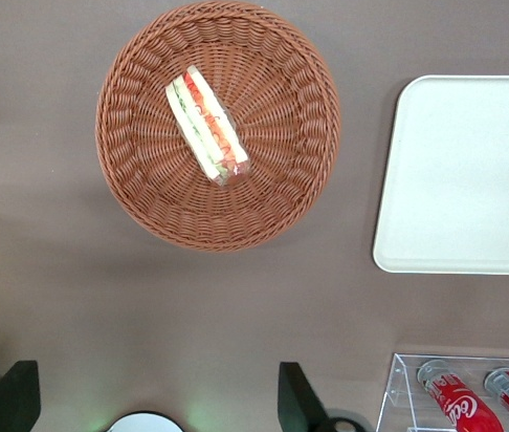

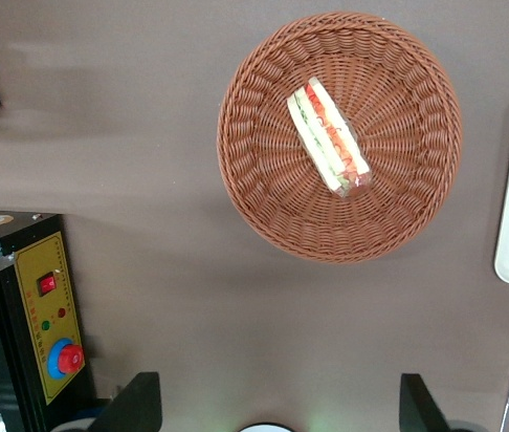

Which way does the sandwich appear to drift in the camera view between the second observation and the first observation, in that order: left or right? Left
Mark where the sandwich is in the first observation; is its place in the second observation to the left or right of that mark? Right
